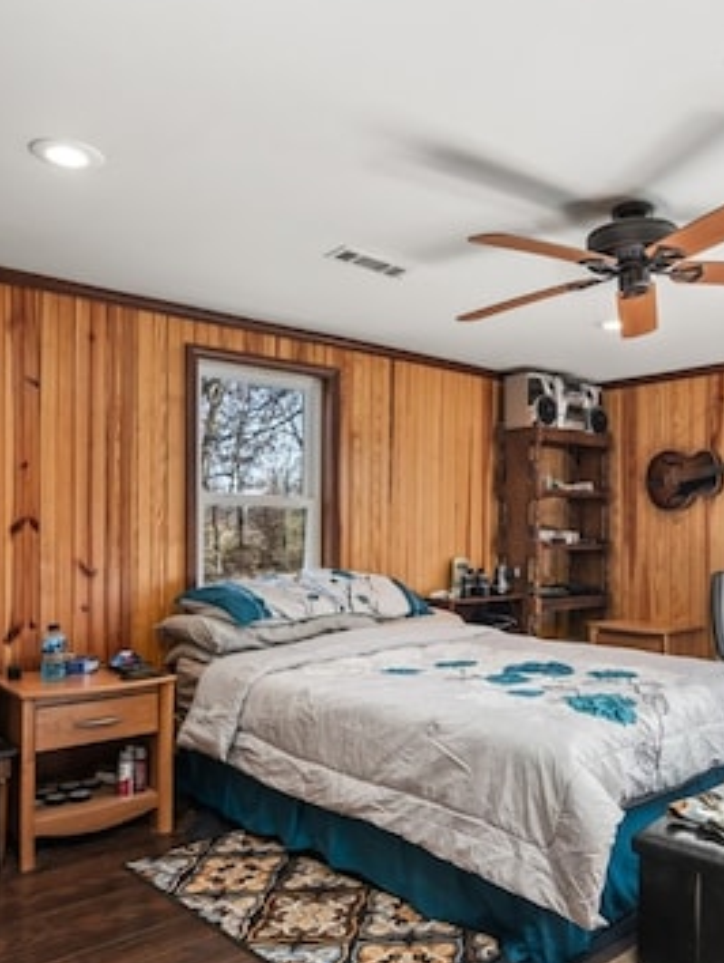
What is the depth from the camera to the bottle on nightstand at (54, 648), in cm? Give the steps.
Edges: (53, 622), (53, 681)
Physical size parallel to the image plane ≈ 24.1 cm
Apparent size = 681 - 622 = 59 px
Focal length ≈ 800 px
Distance = focal length * physical size / apparent size = 800 * 24.1 / 59 = 326.8 cm
